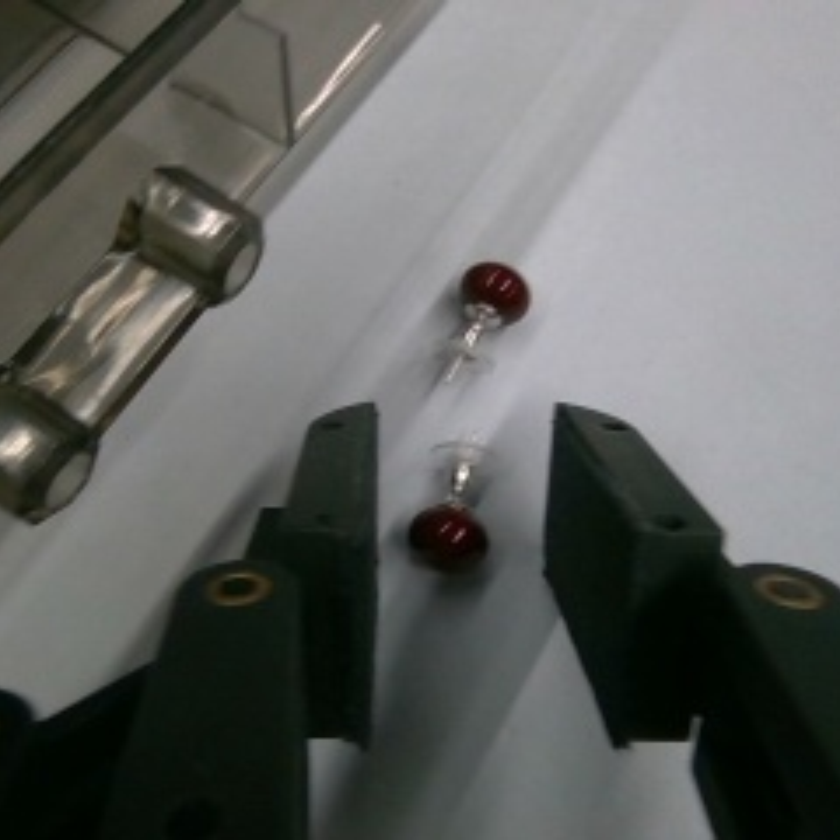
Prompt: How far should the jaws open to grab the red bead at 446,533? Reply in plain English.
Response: 0.010 m or so.

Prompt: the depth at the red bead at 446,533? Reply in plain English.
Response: It's 0.104 m away.

